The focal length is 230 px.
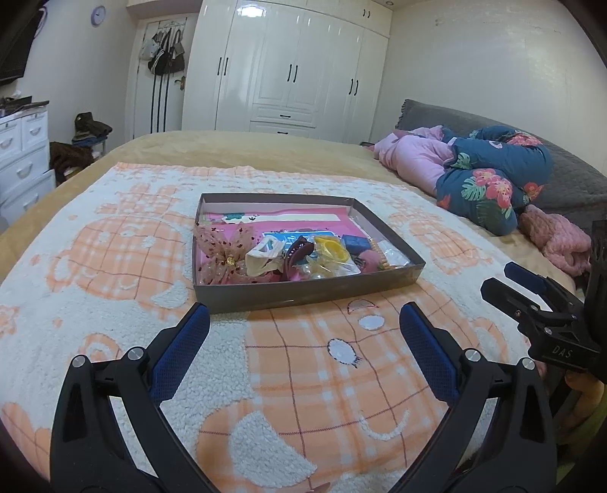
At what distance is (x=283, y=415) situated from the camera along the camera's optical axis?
0.14 meters

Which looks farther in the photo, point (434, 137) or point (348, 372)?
point (434, 137)

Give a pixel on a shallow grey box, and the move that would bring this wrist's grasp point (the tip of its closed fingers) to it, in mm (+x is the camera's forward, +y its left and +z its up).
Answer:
(303, 294), offset (112, -1, -20)

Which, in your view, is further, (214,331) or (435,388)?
(214,331)

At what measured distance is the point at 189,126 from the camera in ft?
7.12

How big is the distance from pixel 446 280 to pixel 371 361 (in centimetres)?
22.5

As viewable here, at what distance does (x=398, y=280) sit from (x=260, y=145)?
100.2cm

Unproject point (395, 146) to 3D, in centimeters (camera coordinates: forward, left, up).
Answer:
(105.0, -46.4, 48.4)

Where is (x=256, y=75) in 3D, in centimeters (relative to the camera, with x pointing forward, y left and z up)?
(208.2, 52.4, 185.1)

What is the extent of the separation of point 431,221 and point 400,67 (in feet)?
8.82

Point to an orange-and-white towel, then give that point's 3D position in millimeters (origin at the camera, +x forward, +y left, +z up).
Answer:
(113, 265), at (230, 247, -31)

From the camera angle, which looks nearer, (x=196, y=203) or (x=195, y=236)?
(x=195, y=236)

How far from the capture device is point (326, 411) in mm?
146

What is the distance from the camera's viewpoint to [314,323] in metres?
0.23

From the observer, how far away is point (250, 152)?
2.907 feet

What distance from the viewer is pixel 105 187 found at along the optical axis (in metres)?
0.40

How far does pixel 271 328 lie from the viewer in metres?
0.21

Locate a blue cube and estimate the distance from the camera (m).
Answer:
(354, 242), 0.341 m

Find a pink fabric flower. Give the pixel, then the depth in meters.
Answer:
[224,251], 0.263 meters

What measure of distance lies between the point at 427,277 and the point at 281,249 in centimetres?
23.8

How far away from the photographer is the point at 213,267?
237mm
